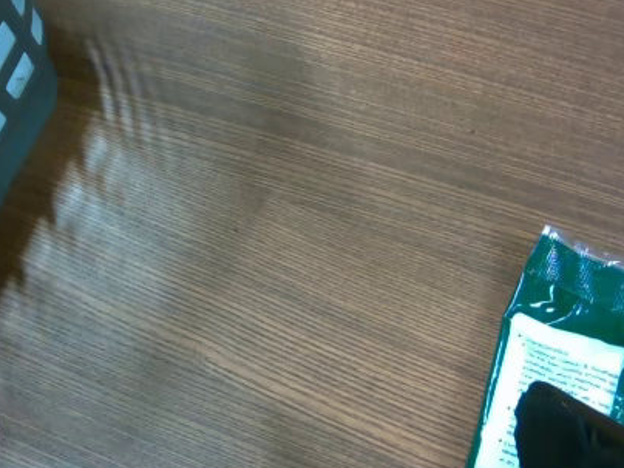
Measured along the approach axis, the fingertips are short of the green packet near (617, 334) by 12 cm.
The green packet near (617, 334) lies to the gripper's right.
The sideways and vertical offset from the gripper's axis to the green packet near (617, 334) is 17 cm to the right and 7 cm down.
